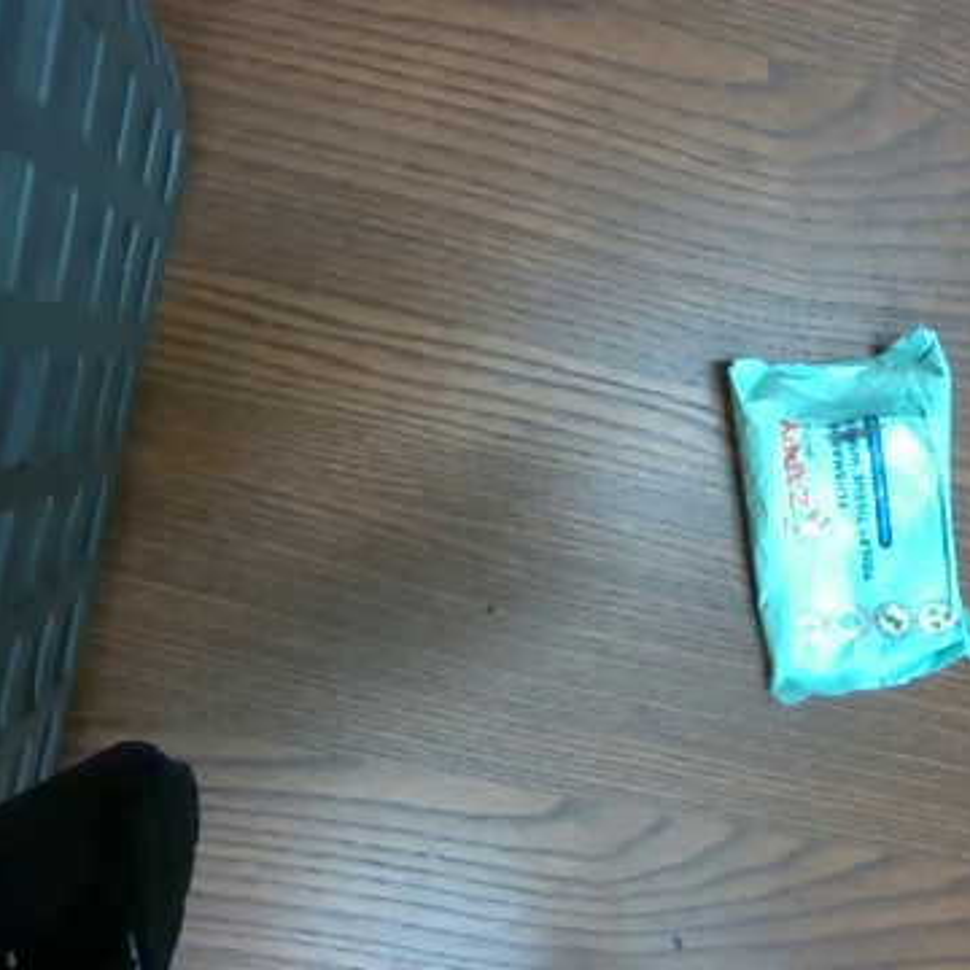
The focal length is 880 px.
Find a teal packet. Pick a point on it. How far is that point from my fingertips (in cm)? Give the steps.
Where the fingertips would meet: at (592, 798), depth ≈ 9.5 cm
Teal packet: at (844, 421), depth ≈ 31.0 cm
Ahead = object depth - fingertip depth = 31.0 - 9.5 = 21.5 cm
Right of the fingertips ≈ 8.7 cm
Down from the fingertips ≈ -5.7 cm
Straight-line distance = √(ahead² + right² + down²) = √(21.5² + 8.7² + (-5.7)²) = 23.9 cm
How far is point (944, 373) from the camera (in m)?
0.318
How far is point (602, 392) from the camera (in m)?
0.322
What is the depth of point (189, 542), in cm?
31.1
